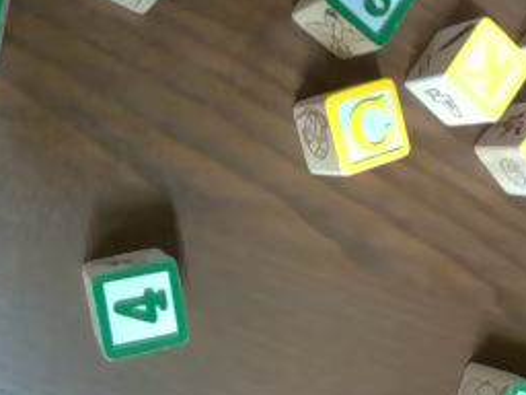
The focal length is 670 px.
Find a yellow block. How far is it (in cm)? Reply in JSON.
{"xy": [366, 120], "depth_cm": 24.7}
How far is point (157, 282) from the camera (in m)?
0.230
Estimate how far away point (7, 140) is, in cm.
24.2
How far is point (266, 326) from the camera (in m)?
0.275
